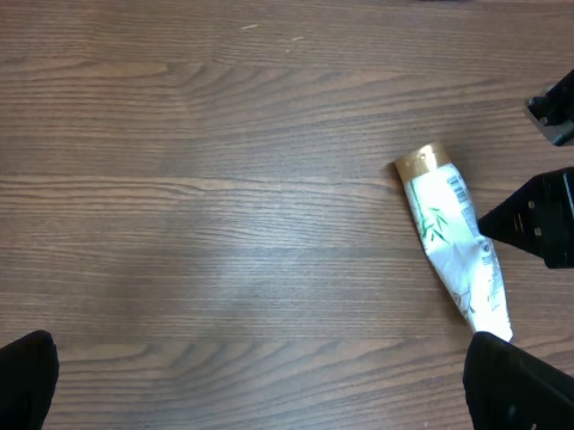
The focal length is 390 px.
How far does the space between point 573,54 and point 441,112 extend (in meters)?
0.18

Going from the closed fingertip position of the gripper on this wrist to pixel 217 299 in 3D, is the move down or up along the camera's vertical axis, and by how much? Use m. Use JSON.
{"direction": "down", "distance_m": 0.049}

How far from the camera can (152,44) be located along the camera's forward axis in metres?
0.40

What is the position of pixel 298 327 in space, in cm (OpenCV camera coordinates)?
(1.0, 11.2, 38.6)

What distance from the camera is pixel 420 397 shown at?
1.300 ft

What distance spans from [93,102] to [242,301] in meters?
0.25

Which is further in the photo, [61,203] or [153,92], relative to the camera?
[153,92]

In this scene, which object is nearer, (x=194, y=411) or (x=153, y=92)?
(x=194, y=411)

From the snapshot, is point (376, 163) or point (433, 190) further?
point (376, 163)

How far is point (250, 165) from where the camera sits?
0.40 m

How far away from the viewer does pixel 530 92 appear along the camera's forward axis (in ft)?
1.52

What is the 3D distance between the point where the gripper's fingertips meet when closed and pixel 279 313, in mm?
296

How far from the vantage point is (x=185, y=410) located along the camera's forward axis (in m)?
0.36

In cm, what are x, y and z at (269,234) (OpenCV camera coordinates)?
(-1.8, 2.0, 39.3)

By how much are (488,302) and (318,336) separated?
0.16m

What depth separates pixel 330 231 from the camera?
0.40m

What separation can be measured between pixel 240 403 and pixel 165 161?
24.8cm

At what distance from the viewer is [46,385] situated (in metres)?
0.09

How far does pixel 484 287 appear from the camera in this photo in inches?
14.89

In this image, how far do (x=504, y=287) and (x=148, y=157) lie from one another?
1.290 ft

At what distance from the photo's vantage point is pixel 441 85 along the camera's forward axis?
0.45 m

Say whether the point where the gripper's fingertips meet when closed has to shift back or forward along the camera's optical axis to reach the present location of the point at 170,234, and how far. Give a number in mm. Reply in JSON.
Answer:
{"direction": "forward", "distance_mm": 282}

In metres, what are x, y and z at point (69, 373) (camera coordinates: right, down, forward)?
(-0.204, 0.149, 0.346)

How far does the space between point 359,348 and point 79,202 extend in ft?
1.03

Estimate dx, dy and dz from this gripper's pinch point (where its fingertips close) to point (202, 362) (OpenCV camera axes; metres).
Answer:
(-0.072, 0.108, 0.272)
